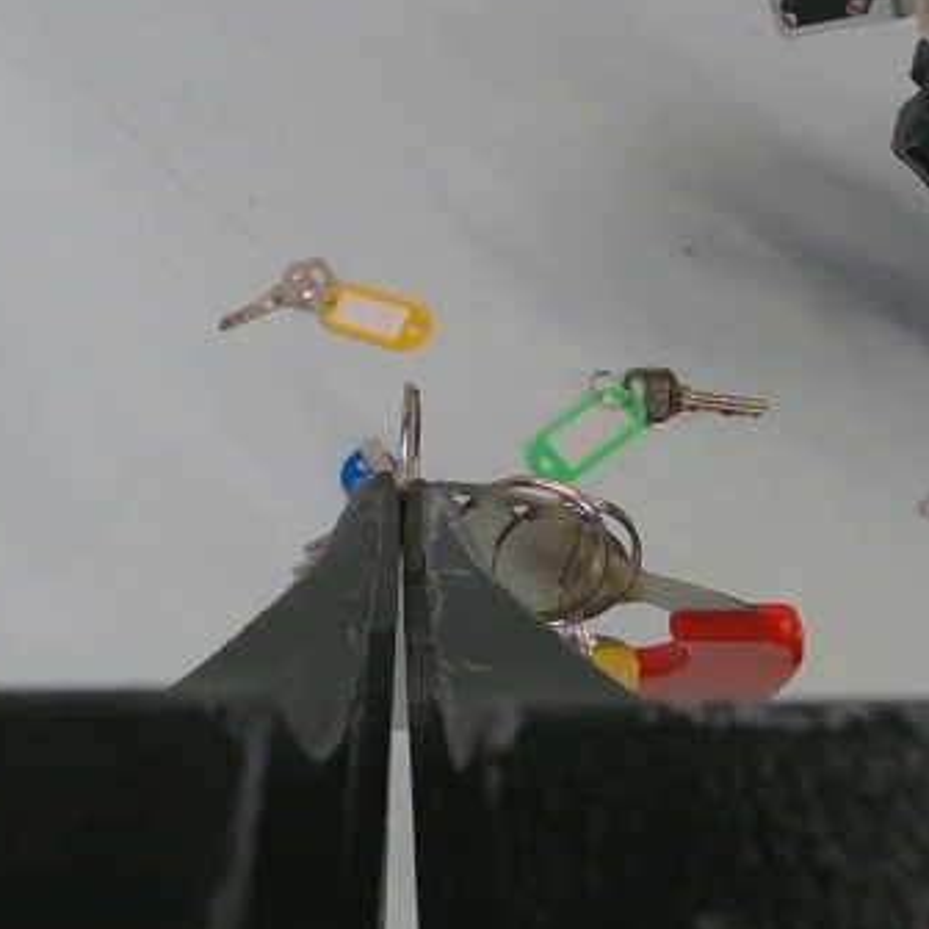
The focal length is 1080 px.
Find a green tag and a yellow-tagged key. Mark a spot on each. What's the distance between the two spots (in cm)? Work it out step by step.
Green tag: pixel (609, 421), depth ≈ 40.2 cm
Yellow-tagged key: pixel (382, 319), depth ≈ 44.1 cm
Offset in the image plane ≈ 9.4 cm
Depth offset = 44.1 − 40.2 = 3.9 cm
Distance = √(offset in the image plane² + depth offset²) = √(9.4² + 3.9²) = 10.2 cm
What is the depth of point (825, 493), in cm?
37.6
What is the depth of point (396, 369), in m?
0.431
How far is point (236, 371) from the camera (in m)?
0.441
